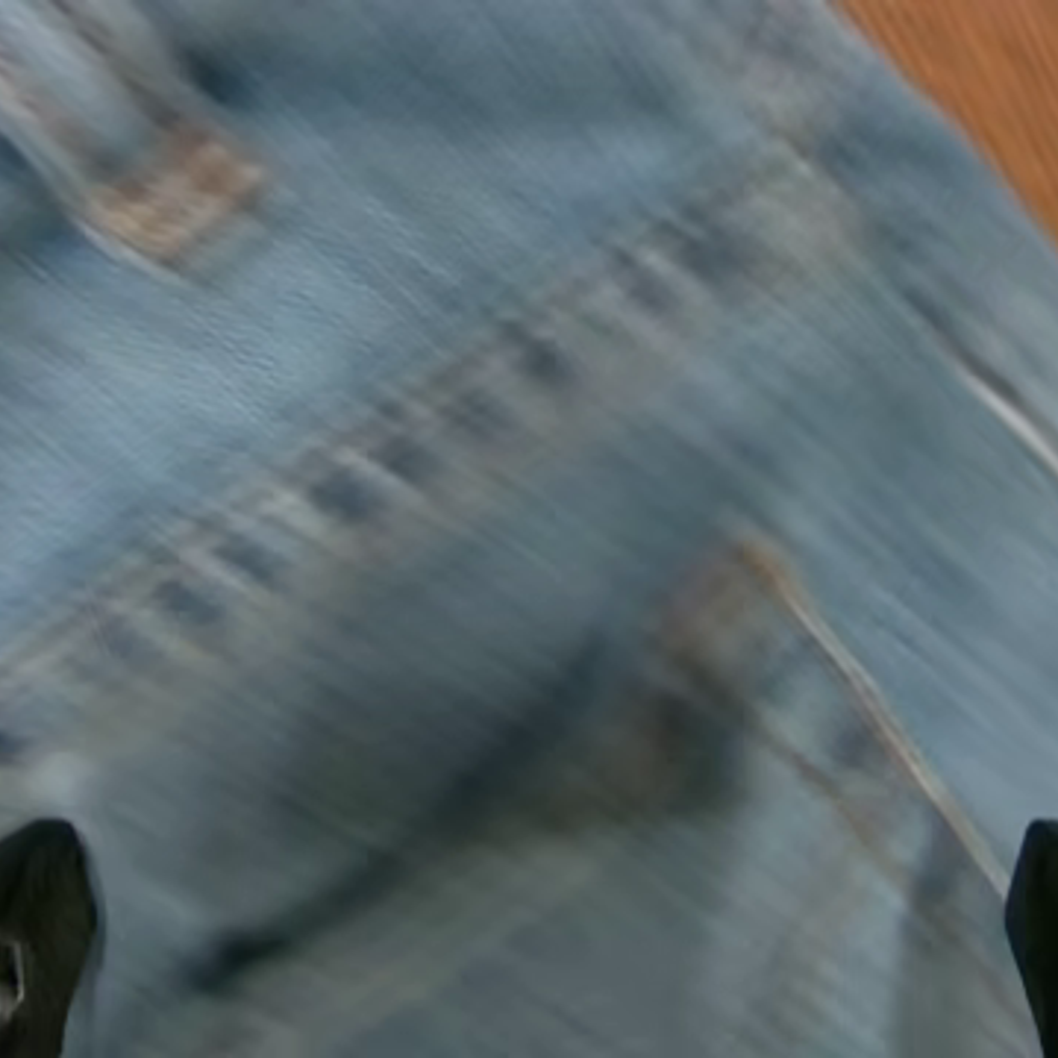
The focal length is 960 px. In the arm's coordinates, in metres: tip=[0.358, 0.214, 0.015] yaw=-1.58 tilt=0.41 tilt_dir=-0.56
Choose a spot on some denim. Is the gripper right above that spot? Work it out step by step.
Denim: pixel (409, 454)
Going straight down, the gripper lands at: (497, 763)
Offset right in the image ≈ -0.010 m
Offset up in the image ≈ 0.040 m
Image right, in the arm's axes = (cos(yaw), sin(yaw)) = (cos(-1.58), sin(-1.58)) = (-0.009, -1.000)
Image up, in the arm's axes = (-sin(yaw), cos(yaw)) = (1.000, -0.009)
Move = offset right × image right + offset up × image up = -0.010 × (-0.009, -1.000) + 0.040 × (1.000, -0.009) = (0.040, 0.010) m
Target = tip + move = (0.358, 0.214) + (0.040, 0.010) = (0.398, 0.224) m
Distance to move = √(0.040² + 0.010²) = 0.041 m
Lined up (within 0.02 m)? 0.041 ≥ 0.02, so no
